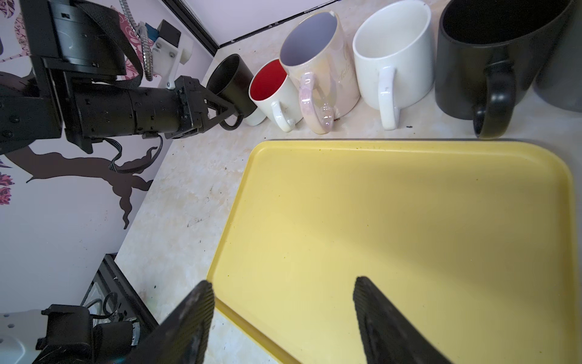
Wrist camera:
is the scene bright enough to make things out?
Yes, it's lit well enough to see the objects clearly.
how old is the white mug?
can't tell from the photo
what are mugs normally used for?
drinking hot drinks
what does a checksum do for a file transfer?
It helps detect whether the data got corrupted along the way.
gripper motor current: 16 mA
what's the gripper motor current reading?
The gripper motor current reads 16 mA.
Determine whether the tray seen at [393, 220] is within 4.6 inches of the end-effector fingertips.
no
